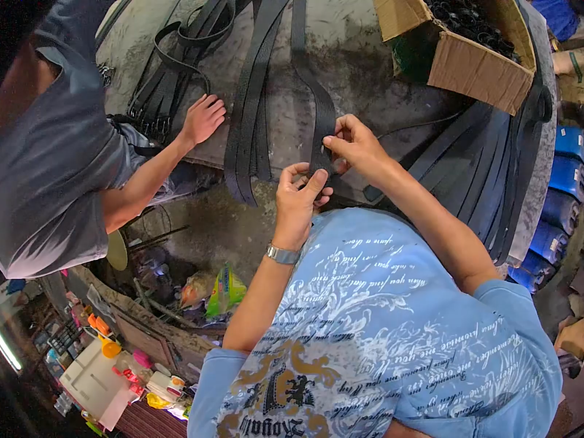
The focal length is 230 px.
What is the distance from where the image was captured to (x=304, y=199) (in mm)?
356

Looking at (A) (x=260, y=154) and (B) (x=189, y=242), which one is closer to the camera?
(A) (x=260, y=154)

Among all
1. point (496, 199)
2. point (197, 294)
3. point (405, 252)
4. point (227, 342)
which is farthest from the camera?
point (197, 294)

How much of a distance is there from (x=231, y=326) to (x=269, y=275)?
11.3 cm

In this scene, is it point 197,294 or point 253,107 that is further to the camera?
point 197,294

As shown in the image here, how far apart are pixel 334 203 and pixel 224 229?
3.617 feet

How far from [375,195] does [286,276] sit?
278mm

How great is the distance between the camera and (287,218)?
35.2 centimetres

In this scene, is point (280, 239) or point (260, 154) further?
point (260, 154)

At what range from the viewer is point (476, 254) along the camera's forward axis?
25.5 cm

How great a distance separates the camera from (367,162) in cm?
30.3

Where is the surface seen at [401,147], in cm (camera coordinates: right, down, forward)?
(24.9, -16.9, 45.6)

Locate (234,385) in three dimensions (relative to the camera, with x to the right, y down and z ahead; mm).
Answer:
(-65, 170, 180)

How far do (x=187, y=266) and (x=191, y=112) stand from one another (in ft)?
4.517

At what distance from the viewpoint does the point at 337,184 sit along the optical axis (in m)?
0.501

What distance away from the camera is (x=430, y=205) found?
0.285 metres

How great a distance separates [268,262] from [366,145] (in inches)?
9.23

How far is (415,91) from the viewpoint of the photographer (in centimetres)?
41.0

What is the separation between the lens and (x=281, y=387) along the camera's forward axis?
15.8 cm

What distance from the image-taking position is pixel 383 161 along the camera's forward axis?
298 millimetres

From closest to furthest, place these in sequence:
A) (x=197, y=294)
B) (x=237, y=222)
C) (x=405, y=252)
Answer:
(x=405, y=252) < (x=197, y=294) < (x=237, y=222)

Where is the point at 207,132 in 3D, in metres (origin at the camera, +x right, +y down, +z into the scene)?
(-0.215, -0.217, 0.509)

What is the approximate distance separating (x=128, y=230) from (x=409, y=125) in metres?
1.819
